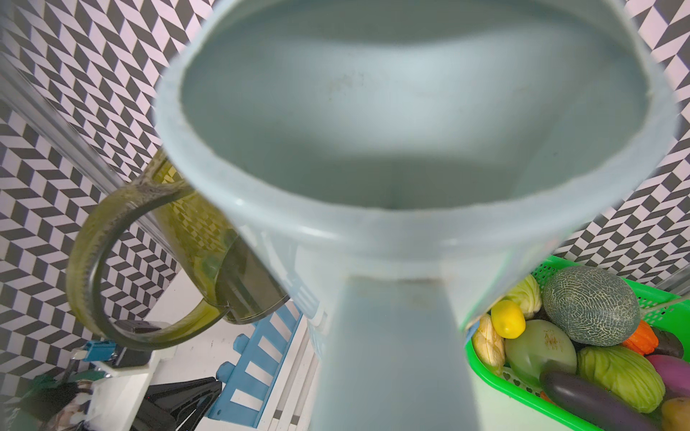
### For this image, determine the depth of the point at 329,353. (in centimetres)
4.5 cm

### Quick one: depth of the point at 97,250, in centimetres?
12.8 cm

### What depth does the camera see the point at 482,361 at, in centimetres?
39.7 cm

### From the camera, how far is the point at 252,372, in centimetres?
37.7 cm

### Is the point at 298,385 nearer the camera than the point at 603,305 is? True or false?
false

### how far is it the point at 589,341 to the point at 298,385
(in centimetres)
48.1 cm

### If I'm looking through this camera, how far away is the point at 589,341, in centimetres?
37.1 cm

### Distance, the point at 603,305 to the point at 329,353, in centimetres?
49.0 cm

